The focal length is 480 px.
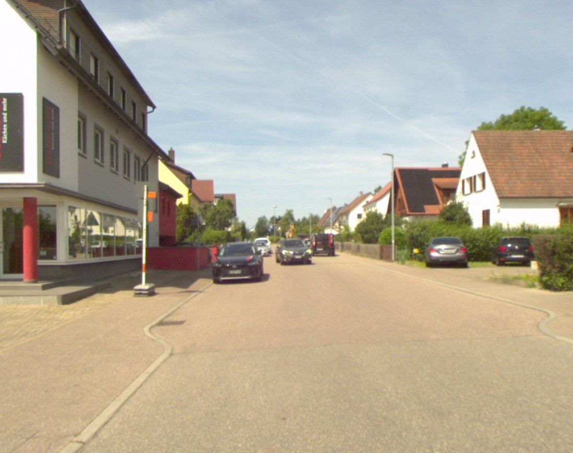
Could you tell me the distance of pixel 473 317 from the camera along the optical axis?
9.47 meters

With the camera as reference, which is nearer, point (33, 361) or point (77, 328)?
point (33, 361)

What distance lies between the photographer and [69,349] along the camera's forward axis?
7.44 metres

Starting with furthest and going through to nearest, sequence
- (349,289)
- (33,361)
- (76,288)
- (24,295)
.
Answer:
(349,289) > (76,288) > (24,295) > (33,361)

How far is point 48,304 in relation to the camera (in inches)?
434

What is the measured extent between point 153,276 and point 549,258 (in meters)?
14.9

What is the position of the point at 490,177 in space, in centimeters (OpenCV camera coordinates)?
(1403, -330, 3334)

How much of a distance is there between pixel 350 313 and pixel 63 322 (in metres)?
6.14

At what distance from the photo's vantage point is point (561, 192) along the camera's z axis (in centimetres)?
3200

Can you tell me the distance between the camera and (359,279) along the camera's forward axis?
18970mm

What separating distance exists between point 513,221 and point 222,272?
22.7 m

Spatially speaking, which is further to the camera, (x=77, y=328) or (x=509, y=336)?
(x=77, y=328)

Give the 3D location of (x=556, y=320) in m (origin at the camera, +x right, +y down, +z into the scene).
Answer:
(4.91, 1.73, 8.71)

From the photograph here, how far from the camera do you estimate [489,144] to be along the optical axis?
3508 cm

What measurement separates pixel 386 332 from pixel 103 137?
14.3 meters

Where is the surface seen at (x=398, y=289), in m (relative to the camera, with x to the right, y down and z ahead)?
(3.54, 2.01, 15.13)

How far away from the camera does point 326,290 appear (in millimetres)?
15083

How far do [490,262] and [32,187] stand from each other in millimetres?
23679

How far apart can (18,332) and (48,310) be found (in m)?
2.05

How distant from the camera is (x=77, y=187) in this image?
1515 cm

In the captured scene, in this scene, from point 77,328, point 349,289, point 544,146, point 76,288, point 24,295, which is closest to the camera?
point 77,328

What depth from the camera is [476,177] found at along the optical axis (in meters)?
35.7

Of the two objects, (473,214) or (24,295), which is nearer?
(24,295)
